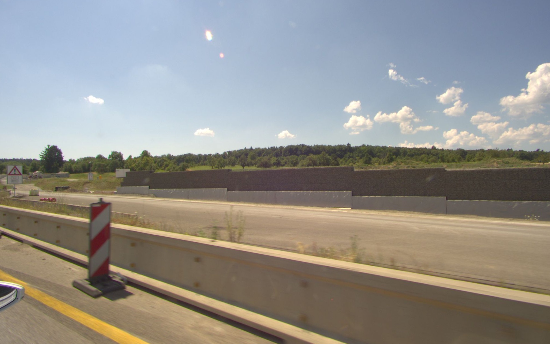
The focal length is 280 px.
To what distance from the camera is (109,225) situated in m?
4.21

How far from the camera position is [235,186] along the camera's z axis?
147 feet

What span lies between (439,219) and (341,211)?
30.7ft

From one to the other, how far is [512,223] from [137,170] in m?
59.5

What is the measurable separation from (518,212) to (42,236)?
34.8m

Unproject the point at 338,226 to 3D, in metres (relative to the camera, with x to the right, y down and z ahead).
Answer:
(4.31, 3.58, 19.25)

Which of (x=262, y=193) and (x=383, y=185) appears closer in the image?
(x=383, y=185)

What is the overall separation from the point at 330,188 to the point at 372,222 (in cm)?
1507

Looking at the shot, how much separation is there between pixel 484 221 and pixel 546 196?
716 centimetres

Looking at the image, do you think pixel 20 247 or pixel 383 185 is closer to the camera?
pixel 20 247

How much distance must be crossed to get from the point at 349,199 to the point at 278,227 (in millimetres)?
18794

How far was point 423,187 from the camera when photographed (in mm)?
31091

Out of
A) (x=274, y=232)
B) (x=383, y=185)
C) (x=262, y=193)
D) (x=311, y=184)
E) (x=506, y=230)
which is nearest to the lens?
(x=274, y=232)

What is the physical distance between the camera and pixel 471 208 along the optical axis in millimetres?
28564

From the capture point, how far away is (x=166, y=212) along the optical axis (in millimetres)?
25829

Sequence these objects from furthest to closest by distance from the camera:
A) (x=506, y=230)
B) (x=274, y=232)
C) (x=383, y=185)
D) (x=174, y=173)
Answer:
1. (x=174, y=173)
2. (x=383, y=185)
3. (x=506, y=230)
4. (x=274, y=232)

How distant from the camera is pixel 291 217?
79.5ft

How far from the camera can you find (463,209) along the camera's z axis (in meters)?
28.9

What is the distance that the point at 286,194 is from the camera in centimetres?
3962

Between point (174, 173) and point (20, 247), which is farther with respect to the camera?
point (174, 173)

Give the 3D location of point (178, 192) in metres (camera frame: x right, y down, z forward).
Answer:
(-17.45, 3.54, 51.18)

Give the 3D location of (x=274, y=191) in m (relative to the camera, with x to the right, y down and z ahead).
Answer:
(-0.10, 2.64, 40.84)

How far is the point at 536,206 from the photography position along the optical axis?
26.0 m
